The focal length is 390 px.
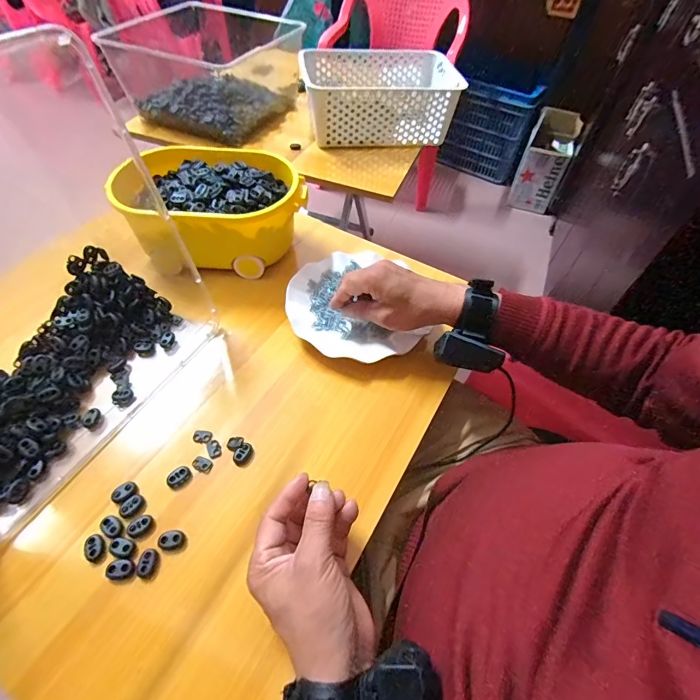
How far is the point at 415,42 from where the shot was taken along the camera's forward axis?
1.434 m

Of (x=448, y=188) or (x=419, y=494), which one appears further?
(x=448, y=188)

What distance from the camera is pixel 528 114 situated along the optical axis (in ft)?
4.878

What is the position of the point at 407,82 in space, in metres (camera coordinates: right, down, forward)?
(0.128, -0.600, 0.866)

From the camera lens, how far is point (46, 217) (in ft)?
6.029

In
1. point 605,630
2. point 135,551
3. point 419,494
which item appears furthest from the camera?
point 419,494

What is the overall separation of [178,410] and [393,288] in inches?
10.52

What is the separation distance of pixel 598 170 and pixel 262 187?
1.397m

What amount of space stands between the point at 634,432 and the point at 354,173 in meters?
0.685

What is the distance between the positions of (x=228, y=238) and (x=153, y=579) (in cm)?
36.9

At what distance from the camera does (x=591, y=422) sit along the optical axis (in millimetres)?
433

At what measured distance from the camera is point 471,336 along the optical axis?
0.412m

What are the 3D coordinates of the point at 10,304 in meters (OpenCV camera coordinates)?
(-0.427, -0.057, 0.486)

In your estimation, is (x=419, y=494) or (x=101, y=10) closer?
(x=419, y=494)

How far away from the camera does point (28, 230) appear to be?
71.34 inches

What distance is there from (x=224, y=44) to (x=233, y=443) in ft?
6.778

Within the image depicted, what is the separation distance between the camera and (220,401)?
1.403 ft

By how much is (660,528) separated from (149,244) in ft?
1.940

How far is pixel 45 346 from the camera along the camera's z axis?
0.425 meters

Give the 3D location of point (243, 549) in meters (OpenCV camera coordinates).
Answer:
(-0.095, 0.178, 0.344)

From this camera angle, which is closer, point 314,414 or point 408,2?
point 314,414

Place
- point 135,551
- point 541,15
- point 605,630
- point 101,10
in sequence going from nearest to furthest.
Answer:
1. point 605,630
2. point 135,551
3. point 541,15
4. point 101,10

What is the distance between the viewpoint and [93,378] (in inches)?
16.83
